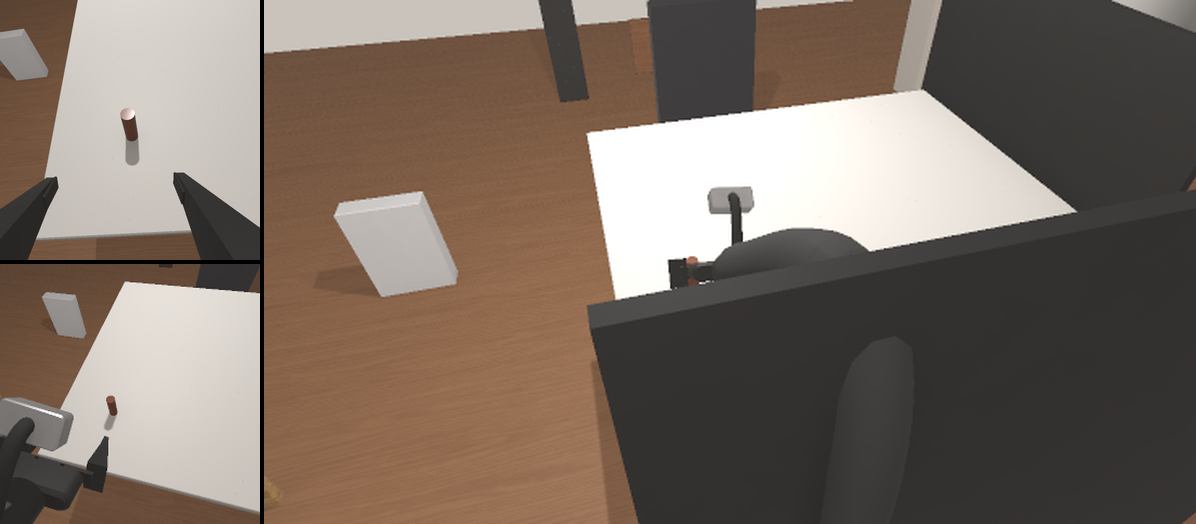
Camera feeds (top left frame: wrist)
Q1. Is the robot's tool lined up with the cylinder at (129, 124), allowing 1.4in of error?
A: Yes
B: No
A1. A

Q2. From the fingertips, how far forward (along the gripper axis) is the cylinder at (129, 124)?
A: 6.1in
B: 11.4in
C: 3.3in
D: 1.7in
A2. A

